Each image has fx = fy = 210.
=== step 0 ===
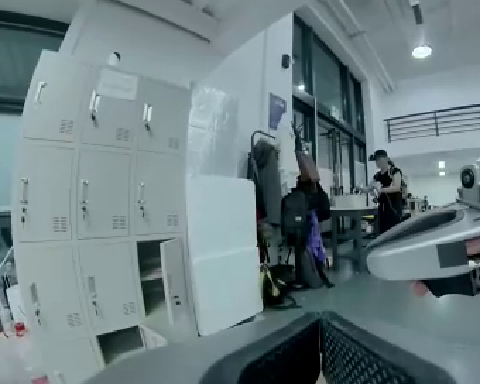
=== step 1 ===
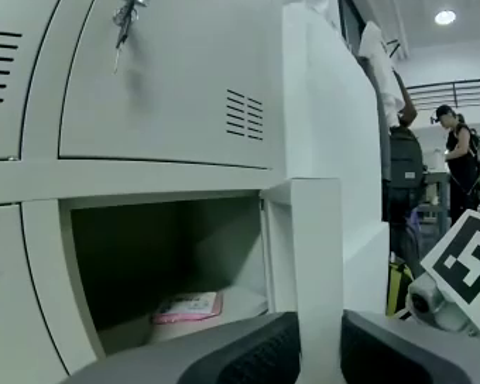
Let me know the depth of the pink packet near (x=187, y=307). 0.4 meters
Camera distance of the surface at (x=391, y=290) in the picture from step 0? 1.6 meters
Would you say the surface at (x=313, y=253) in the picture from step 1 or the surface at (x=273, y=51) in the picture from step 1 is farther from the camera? the surface at (x=273, y=51) in the picture from step 1
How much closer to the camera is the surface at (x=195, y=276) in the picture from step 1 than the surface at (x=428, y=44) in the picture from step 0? 3.2 meters
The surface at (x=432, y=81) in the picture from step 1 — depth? 4.2 meters
